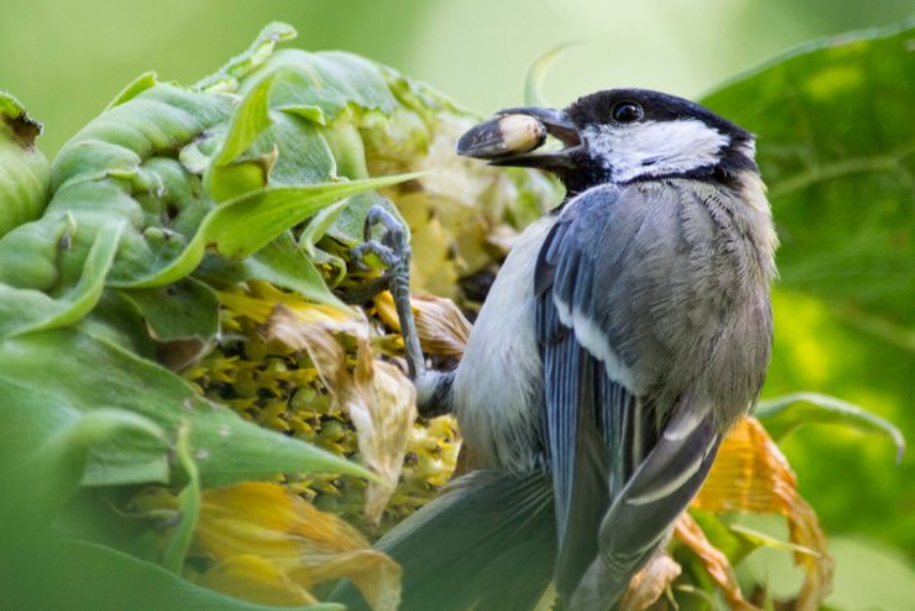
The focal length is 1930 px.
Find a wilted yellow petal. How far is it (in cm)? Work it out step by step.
Location: (360, 396)
Opposite edges: (281, 306), (398, 478)
Size in the image = sqrt((398 - 281)^2 + (478 - 306)^2) = 208 px
Actual size: about 2.9 cm
Depth = focal length * actual size / size in the image = 1930 * 2.9 / 208 = 26.9 cm
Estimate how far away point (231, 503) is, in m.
0.251
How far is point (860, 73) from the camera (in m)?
0.357
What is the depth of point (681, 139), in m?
0.378
